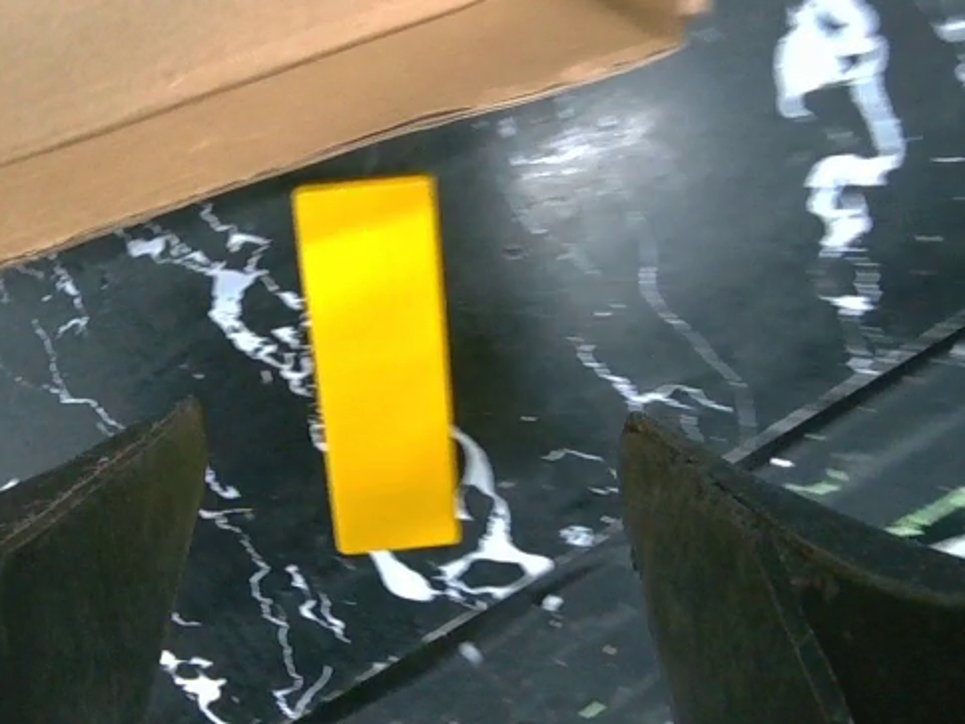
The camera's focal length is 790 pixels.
Is it true that the part of the box at (60,42) is anywhere but the left half of the image? -> no
If a hook dragged the box at (60,42) horizontally until it lined up with the picture's centre, would it move right or left? -> right
